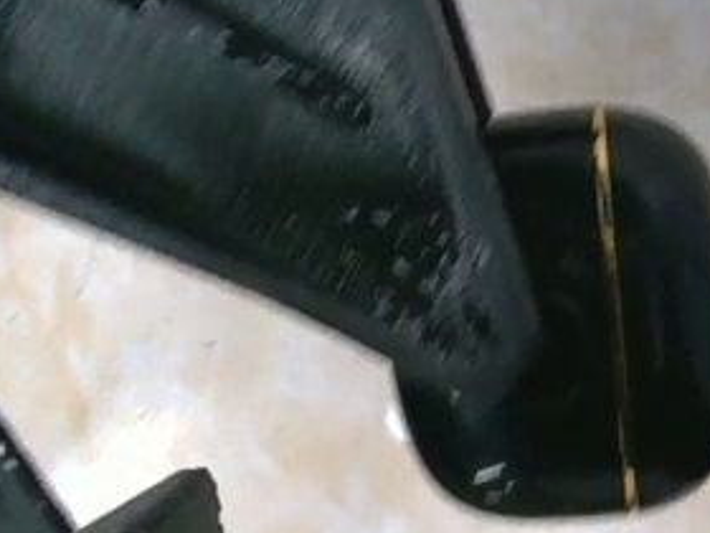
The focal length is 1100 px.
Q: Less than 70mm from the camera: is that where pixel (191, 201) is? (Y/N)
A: N
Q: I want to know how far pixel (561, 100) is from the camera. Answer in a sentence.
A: Pixel (561, 100) lies at roughly 260mm from the camera.
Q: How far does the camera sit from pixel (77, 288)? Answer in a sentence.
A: Pixel (77, 288) has a depth from the camera of 342mm.
